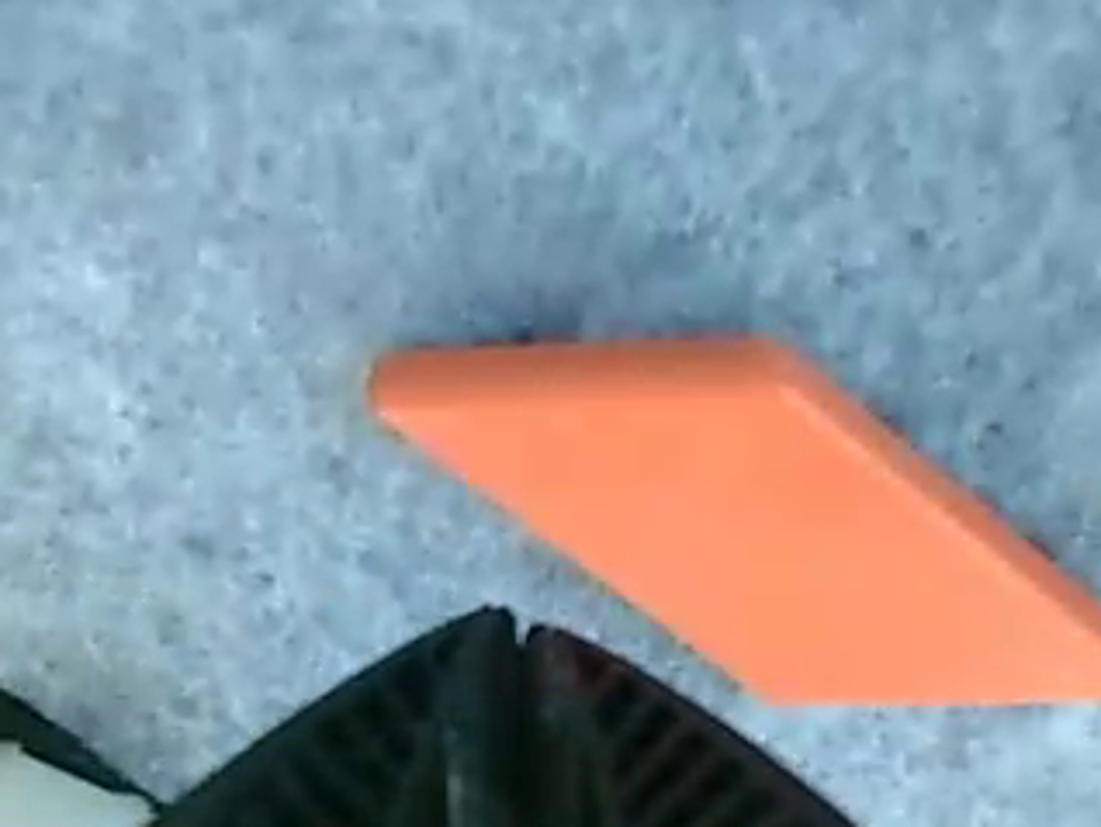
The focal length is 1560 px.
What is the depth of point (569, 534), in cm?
13.1
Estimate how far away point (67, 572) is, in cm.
14.5
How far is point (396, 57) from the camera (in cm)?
12.2
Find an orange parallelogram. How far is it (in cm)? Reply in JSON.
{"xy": [697, 468], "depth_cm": 12.7}
